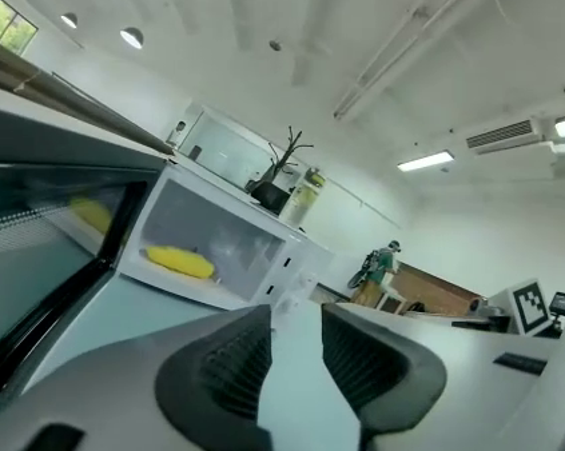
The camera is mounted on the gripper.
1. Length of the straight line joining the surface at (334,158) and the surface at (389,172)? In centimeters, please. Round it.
Best guess: 134 centimeters.
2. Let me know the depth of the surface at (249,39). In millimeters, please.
3117 millimeters.
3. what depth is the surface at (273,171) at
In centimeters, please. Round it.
Roughly 165 centimeters.
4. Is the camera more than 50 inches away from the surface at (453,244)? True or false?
true
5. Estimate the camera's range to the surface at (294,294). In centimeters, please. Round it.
Close to 47 centimeters.
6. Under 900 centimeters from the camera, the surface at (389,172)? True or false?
true
